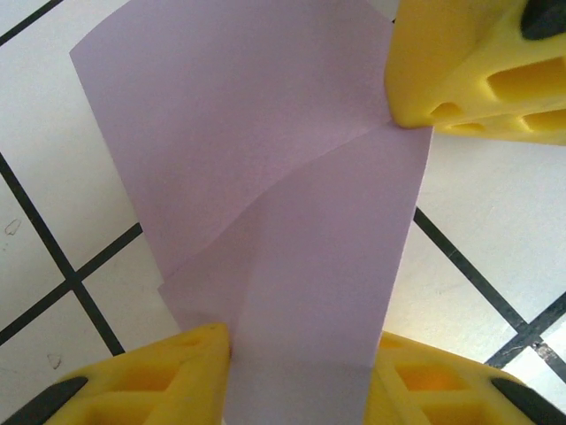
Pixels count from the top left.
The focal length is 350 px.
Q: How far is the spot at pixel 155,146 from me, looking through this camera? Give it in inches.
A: 4.8in.
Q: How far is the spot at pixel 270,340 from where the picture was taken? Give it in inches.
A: 4.0in.
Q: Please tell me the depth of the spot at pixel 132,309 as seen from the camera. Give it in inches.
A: 4.4in.
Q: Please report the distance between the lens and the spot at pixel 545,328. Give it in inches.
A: 3.9in.
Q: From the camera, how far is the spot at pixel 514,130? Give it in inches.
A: 2.7in.
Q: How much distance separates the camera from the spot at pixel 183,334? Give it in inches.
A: 3.3in.
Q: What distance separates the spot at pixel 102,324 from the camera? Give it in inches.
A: 4.4in.
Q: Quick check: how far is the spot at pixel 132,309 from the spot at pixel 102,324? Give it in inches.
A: 0.4in.
